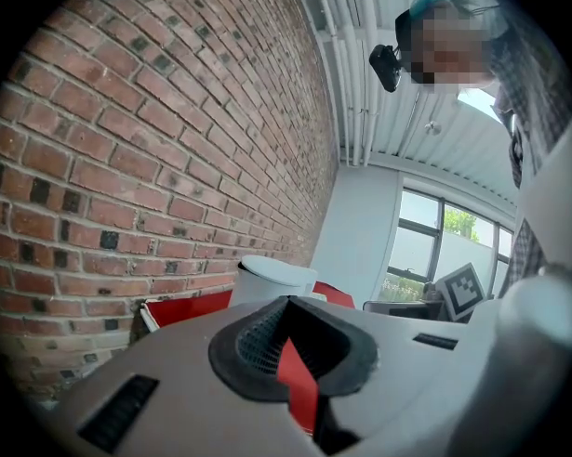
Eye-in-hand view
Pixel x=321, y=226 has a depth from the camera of 209.2cm.
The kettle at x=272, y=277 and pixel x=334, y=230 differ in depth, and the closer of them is the kettle at x=272, y=277.
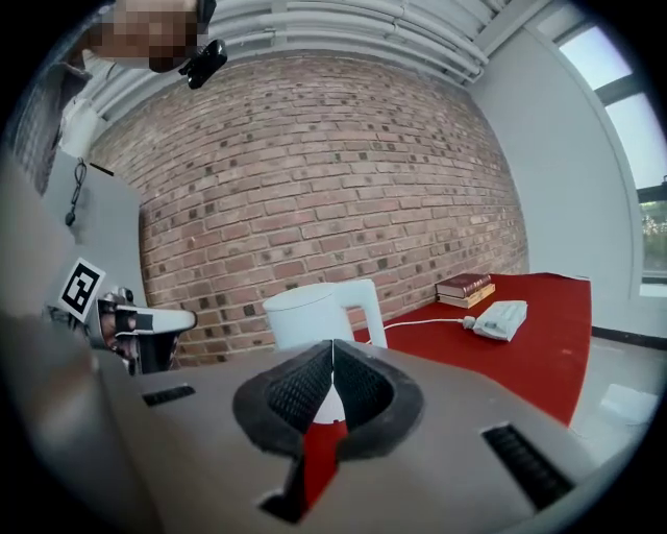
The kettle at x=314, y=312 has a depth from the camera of 21.6cm.
